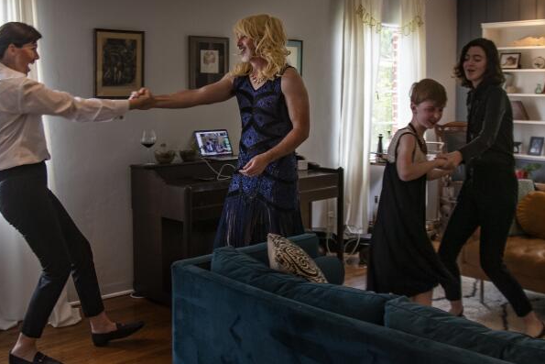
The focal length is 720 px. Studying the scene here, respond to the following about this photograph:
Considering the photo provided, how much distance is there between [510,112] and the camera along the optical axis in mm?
3800

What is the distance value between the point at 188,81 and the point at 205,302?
277 cm

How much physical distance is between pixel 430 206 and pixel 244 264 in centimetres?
509

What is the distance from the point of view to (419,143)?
3.09 m

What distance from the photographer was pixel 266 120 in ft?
9.96

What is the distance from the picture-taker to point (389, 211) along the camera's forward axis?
120 inches

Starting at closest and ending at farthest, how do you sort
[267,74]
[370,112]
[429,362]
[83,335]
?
[429,362] < [267,74] < [83,335] < [370,112]

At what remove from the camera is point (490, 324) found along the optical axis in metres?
4.30

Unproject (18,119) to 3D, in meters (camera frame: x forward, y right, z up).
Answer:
(3.33, -1.20, 0.29)

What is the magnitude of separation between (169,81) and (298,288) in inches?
115

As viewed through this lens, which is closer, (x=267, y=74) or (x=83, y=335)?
(x=267, y=74)

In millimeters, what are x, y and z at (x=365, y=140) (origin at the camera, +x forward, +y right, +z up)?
(6432, 835, 370)

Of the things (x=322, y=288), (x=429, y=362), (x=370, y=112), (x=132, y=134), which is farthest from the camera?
(x=370, y=112)

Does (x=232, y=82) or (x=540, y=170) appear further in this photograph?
(x=540, y=170)

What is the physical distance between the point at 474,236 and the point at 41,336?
8.88 feet

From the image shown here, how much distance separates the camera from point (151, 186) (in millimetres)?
4615

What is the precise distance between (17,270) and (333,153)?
305 cm

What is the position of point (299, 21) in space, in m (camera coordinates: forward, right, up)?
(5.87, 0.23, 1.32)

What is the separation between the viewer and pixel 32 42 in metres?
3.39

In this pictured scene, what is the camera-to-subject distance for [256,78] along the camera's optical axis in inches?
121

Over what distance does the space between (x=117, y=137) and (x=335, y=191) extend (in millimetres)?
1710

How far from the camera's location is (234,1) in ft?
17.5

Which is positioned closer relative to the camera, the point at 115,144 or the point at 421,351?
the point at 421,351
